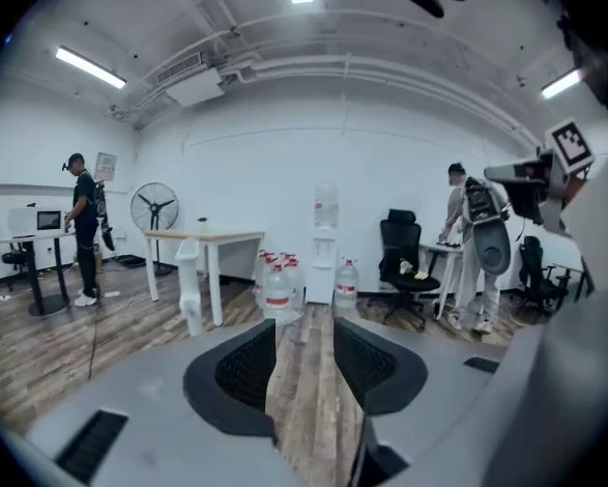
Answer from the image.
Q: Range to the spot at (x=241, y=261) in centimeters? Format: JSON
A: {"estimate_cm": 200}
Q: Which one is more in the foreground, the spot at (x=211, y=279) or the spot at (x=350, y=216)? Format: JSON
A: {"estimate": "spot at (x=211, y=279)"}
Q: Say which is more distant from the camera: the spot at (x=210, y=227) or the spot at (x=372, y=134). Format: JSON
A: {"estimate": "spot at (x=210, y=227)"}
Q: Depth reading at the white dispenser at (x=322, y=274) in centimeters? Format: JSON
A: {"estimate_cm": 162}
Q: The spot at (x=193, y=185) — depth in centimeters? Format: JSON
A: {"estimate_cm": 199}
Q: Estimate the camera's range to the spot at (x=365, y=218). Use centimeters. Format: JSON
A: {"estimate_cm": 177}
